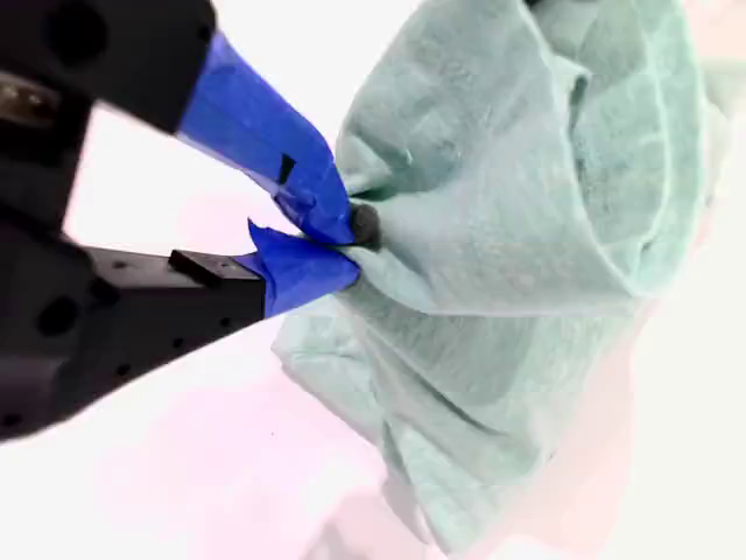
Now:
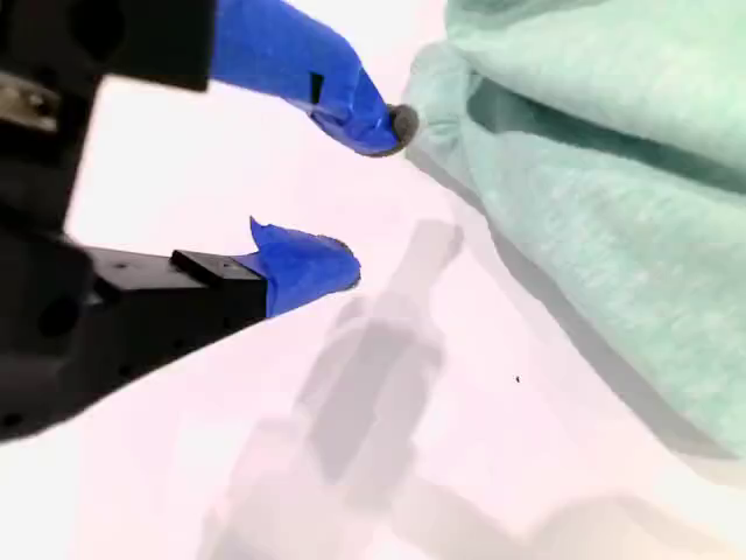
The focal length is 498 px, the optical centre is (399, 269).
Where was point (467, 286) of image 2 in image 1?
[267, 355]
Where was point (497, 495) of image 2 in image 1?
[264, 486]
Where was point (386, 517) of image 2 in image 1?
[192, 521]
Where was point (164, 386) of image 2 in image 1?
[22, 458]
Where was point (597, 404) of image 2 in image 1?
[324, 417]
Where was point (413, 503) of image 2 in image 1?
[212, 506]
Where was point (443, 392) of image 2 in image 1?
[243, 426]
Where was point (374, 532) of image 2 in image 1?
[182, 534]
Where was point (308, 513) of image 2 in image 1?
[134, 534]
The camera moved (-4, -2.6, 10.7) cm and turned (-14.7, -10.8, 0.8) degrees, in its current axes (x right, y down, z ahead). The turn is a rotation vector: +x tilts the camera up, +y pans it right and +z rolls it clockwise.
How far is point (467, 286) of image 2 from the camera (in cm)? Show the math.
In image 1: (267, 355)
Lens distortion: small
With the camera's turn undone = (267, 355) rotated by (14.7, 10.8, -0.8) degrees = (365, 226)
Parallax in x = 365 - 467 = -102 px
Pixels from centre = 365 - 399 = -34 px
Depth = (focal length * move right - pixels from centre * move ahead) / parallax = (498 * (-4) - (-34) * 10.7) / (-102) = (-1992 - (-363.8)) / (-102) = -1628.2 / (-102) = 16.0 cm
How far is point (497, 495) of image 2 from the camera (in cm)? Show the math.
In image 1: (264, 486)
Lens distortion: too large to triangulate
Estimated depth ~ 14.2 cm
